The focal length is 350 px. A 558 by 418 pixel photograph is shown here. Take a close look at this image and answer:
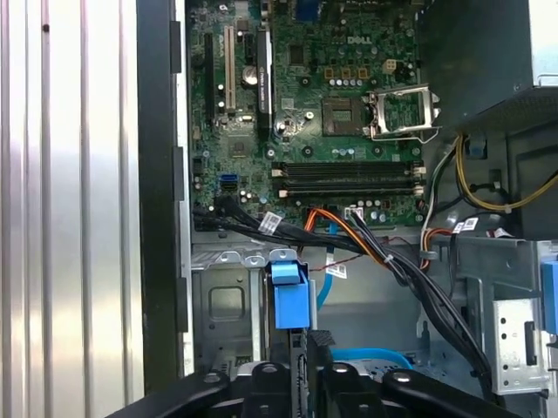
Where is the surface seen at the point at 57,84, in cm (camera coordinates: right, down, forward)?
(-23.3, -13.8, 36.3)

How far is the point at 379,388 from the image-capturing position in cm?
10.6

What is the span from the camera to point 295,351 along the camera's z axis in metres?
0.213

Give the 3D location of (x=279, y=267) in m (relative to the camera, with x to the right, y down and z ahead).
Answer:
(0.001, 0.033, 0.213)

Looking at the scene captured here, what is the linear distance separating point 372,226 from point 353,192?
0.151 ft

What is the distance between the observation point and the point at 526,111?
289 mm

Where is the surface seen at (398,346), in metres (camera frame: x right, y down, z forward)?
(0.133, 0.146, 0.380)

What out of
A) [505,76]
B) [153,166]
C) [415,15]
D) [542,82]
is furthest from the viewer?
[415,15]

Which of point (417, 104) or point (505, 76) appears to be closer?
point (505, 76)

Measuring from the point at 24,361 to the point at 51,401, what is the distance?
0.162 feet

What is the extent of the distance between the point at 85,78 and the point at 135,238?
180 millimetres

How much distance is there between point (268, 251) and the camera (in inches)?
9.34

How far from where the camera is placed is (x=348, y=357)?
25.6cm

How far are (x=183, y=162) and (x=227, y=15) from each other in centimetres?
23.9

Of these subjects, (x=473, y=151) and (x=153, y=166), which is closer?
(x=153, y=166)

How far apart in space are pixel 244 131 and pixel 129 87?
135 millimetres

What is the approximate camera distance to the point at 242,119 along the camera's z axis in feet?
1.171

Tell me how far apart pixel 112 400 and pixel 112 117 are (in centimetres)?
29.6

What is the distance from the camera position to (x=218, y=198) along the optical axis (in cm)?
32.0

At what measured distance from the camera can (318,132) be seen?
1.197 ft

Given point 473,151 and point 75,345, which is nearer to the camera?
point 75,345

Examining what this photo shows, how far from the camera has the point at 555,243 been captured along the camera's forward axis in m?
0.225

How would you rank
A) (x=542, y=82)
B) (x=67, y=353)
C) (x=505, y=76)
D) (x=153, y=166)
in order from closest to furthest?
(x=153, y=166) → (x=542, y=82) → (x=505, y=76) → (x=67, y=353)
